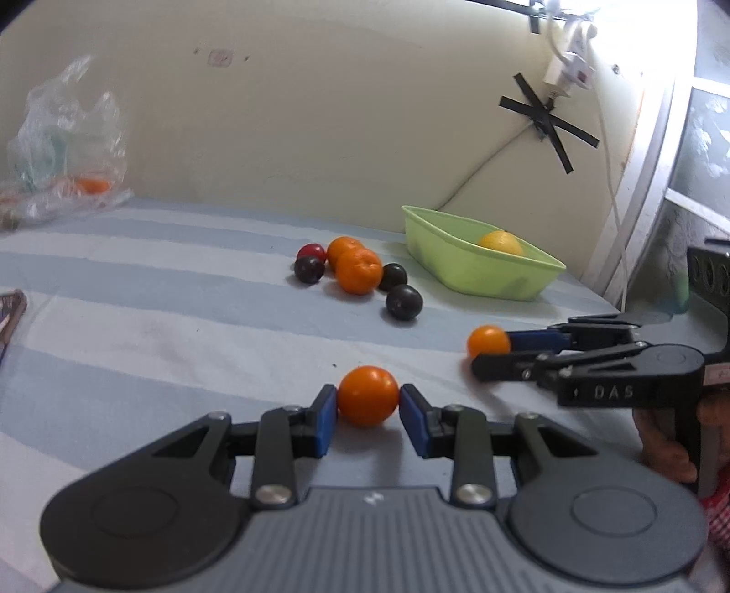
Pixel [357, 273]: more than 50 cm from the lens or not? No
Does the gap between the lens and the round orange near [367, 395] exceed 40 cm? No
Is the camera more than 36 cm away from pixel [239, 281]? No
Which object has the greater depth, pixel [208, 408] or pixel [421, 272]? pixel [421, 272]
